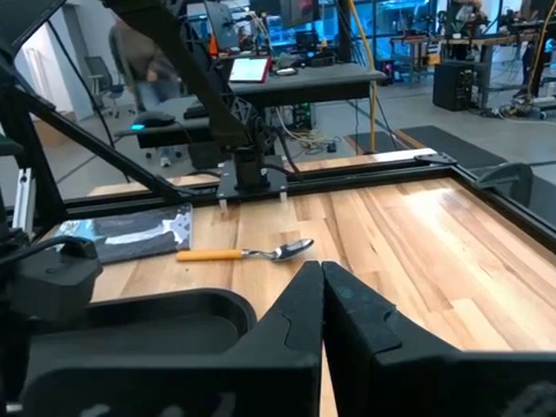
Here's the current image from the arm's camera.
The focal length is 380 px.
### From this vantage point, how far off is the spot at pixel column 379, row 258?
46.7 cm.

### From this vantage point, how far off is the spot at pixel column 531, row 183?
59.1 cm.

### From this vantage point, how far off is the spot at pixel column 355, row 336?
7.0 cm.

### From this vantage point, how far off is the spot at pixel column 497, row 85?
445.1 cm.

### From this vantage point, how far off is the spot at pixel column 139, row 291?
46.0 cm.

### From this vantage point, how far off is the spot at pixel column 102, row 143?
63.4 cm.

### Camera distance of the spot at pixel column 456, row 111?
454.7 cm.

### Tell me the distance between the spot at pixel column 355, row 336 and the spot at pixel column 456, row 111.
513.0 cm.

